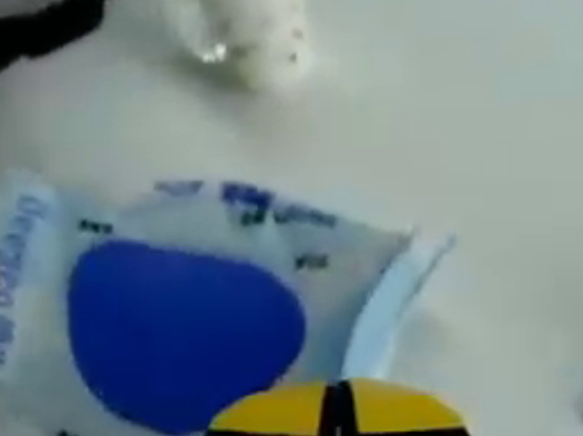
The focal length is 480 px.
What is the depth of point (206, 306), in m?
0.18
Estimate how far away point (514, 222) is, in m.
0.20
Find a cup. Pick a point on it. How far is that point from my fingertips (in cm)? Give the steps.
Where the fingertips would meet: pixel (356, 366), depth ≈ 12.8 cm
Cup: pixel (260, 19), depth ≈ 26.1 cm
Forward = object depth − fingertip depth = 26.1 − 12.8 = 13.3 cm
Right of the fingertips ≈ -4.2 cm
Down from the fingertips ≈ -14.0 cm
Straight-line distance = √(forward² + right² + down²) = √(13.3² + (-4.2)² + (-14.0)²) = 19.8 cm
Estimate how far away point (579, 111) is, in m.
0.24
